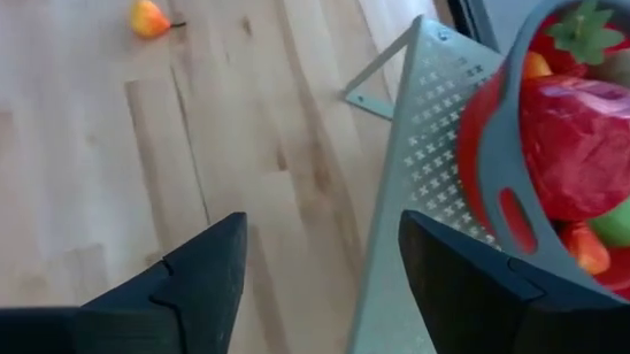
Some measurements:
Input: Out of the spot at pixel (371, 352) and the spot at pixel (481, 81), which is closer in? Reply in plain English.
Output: The spot at pixel (371, 352), by the look of it.
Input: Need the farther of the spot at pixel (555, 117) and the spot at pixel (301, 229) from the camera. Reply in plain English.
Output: It would be the spot at pixel (301, 229).
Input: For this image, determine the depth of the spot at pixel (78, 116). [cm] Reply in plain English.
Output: 30.7cm or so.
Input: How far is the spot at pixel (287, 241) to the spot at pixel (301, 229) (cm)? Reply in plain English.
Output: It comes to 1.9cm.
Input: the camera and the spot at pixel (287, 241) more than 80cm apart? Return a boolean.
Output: False
